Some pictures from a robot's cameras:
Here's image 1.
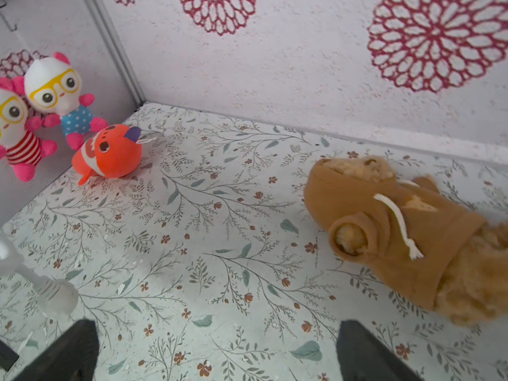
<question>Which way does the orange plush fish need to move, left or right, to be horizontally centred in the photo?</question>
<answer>right</answer>
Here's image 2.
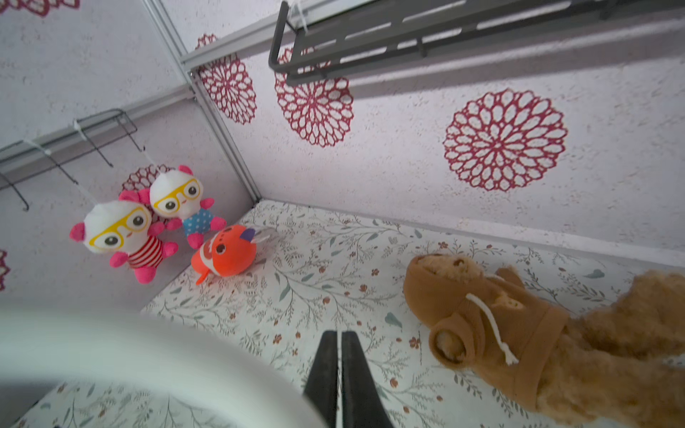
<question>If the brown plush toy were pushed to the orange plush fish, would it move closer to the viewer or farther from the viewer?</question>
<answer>farther</answer>
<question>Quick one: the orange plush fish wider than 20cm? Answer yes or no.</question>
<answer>no</answer>
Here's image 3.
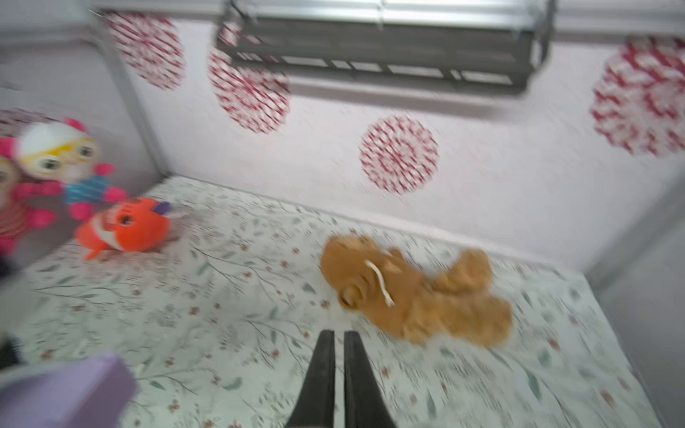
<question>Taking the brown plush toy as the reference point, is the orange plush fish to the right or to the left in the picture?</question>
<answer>left</answer>
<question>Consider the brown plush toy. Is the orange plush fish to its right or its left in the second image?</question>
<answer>left</answer>
